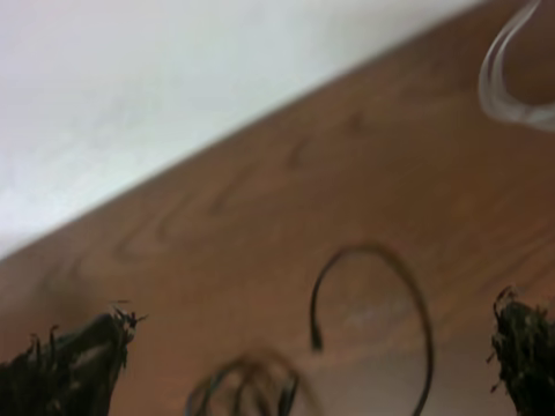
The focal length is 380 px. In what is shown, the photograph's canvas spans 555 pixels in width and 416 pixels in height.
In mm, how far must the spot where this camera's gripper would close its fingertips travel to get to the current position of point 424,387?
337

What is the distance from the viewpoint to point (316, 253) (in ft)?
1.497

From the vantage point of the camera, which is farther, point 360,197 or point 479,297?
point 360,197

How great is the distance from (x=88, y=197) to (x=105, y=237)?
0.074m

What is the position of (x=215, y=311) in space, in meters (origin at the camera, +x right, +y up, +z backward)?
(-0.082, -0.138, -0.508)

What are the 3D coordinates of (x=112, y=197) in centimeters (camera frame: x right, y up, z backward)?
(-28.4, 1.9, -66.7)

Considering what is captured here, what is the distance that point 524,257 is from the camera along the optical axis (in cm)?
34.8

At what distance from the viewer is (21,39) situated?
36.3cm

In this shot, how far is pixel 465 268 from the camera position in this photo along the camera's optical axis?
37.2 cm

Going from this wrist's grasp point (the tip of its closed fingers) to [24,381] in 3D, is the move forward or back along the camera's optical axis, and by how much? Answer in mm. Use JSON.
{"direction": "back", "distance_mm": 28}

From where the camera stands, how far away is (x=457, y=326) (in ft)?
1.190

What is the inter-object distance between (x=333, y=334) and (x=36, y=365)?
15.19 inches

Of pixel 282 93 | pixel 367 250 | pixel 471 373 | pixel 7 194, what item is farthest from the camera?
pixel 7 194

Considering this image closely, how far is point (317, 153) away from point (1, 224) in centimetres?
56.8

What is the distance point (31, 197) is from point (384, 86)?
559mm

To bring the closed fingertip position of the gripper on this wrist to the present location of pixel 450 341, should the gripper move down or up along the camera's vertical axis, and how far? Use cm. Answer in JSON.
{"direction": "down", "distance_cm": 9.9}

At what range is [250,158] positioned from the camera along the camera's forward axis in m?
0.541

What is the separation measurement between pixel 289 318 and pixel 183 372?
0.175m

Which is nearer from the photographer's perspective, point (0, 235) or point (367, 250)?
point (367, 250)

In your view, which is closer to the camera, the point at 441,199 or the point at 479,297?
the point at 479,297

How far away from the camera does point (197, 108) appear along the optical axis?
0.500 metres

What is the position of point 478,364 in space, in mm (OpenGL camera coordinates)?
(192, -150, -346)

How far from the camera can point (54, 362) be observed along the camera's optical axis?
7.4 centimetres

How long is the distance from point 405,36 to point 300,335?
389 millimetres

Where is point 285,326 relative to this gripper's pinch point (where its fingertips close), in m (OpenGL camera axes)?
(0.004, -0.109, -0.359)

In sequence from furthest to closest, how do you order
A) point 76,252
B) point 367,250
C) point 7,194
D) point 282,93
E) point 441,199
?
1. point 76,252
2. point 7,194
3. point 282,93
4. point 367,250
5. point 441,199

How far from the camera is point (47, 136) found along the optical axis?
49.2 cm
